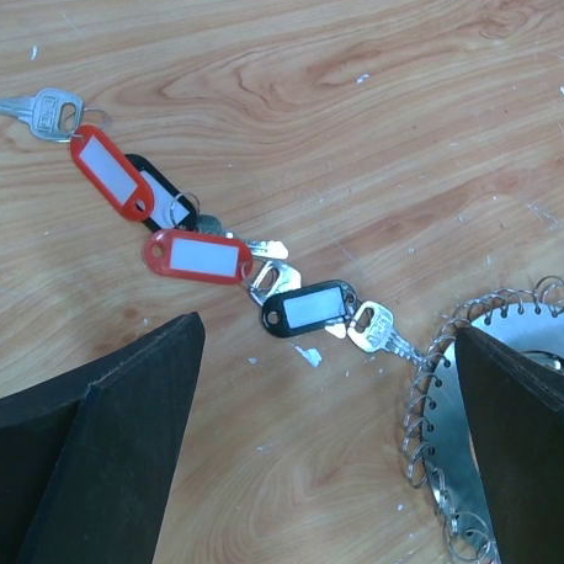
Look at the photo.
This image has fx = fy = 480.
If you swept your gaze across the photo from one side edge to the other, which edge, left or right, should you start from to reach the bare key near (41, 111) as late as possible?
right
When adding a border on one side to centre the bare key near (41, 111), which side gets the border, right or left?
left
In normalised coordinates running from -1 at the right edge to +1 at the left edge, is the red-tagged key near (97, 158)'s horizontal coordinate positive or negative?
positive
